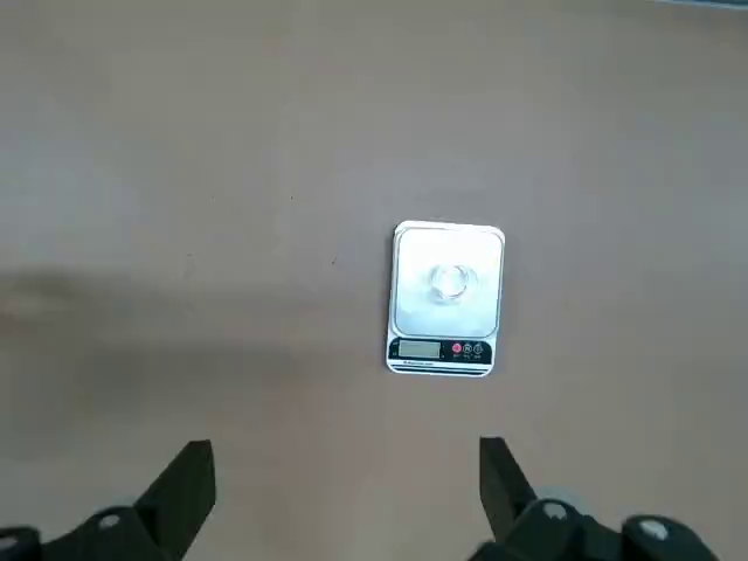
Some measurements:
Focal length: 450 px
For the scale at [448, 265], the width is 142 mm.
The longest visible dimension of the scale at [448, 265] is 201 mm.
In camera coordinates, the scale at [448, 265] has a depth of 583 mm.
